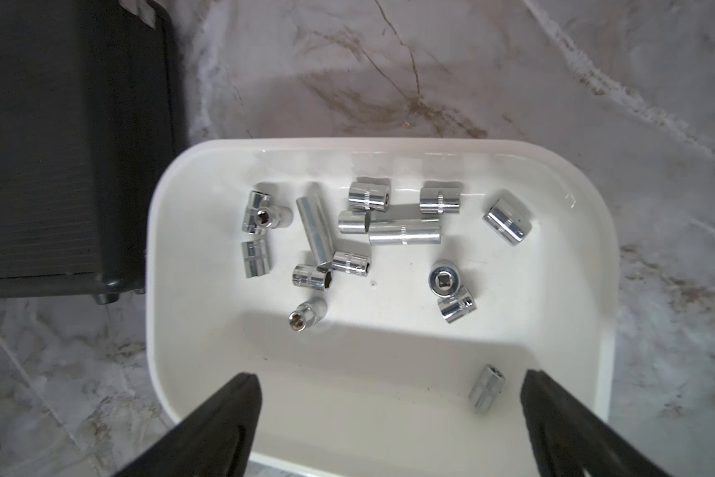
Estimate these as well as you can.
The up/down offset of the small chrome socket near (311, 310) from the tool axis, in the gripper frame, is 47 millimetres down.
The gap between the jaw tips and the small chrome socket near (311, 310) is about 113 millimetres.
